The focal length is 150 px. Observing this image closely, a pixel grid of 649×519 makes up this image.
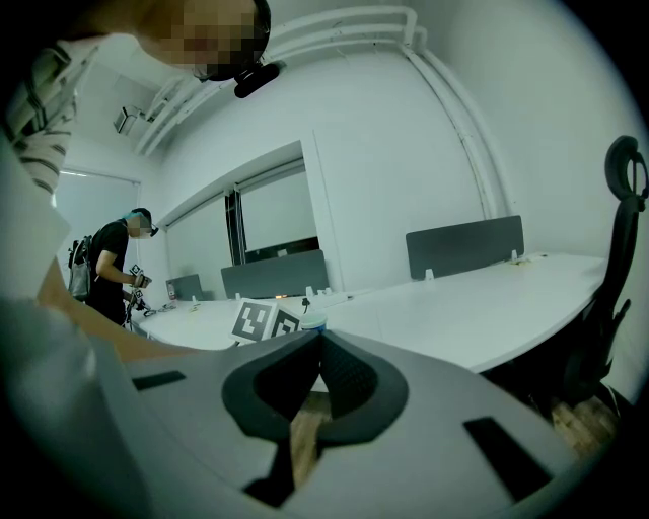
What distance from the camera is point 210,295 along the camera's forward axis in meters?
1.322

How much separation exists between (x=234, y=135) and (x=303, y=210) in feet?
3.148

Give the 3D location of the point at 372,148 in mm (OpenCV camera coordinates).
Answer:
(298, -664, 799)

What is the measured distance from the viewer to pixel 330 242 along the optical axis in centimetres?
87.5

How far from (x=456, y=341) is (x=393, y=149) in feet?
3.262

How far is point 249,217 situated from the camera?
121.8 cm

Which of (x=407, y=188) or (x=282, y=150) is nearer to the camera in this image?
(x=407, y=188)

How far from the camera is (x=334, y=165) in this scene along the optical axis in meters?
0.858

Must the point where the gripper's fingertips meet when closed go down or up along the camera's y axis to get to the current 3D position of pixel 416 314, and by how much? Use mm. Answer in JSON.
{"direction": "down", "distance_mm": 118}

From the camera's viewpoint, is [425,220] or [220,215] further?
[220,215]

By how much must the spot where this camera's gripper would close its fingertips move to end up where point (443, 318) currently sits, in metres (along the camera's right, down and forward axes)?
(0.332, 0.113, 0.233)

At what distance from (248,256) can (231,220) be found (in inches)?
14.82

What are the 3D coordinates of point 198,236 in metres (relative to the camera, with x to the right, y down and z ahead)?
(-1.288, -0.216, 1.324)

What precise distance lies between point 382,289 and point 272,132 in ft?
4.304

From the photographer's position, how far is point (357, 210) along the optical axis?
846 millimetres

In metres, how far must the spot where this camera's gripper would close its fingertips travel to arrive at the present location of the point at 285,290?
0.819

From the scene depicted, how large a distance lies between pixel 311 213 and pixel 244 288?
701mm

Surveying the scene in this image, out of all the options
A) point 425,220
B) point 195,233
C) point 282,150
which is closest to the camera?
point 425,220

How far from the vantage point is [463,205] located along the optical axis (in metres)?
0.699

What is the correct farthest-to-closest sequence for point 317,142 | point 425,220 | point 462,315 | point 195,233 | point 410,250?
1. point 195,233
2. point 317,142
3. point 425,220
4. point 410,250
5. point 462,315

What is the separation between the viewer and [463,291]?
1.472ft

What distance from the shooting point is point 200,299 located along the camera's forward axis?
112.2 centimetres

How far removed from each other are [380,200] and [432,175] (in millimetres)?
361

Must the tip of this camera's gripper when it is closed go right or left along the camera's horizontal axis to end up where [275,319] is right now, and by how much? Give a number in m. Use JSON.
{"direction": "left", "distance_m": 0.060}

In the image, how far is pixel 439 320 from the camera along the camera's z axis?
0.337 m

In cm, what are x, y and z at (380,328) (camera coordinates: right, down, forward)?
(15.6, 19.5, 38.6)

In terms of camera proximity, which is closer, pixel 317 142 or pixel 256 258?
pixel 317 142
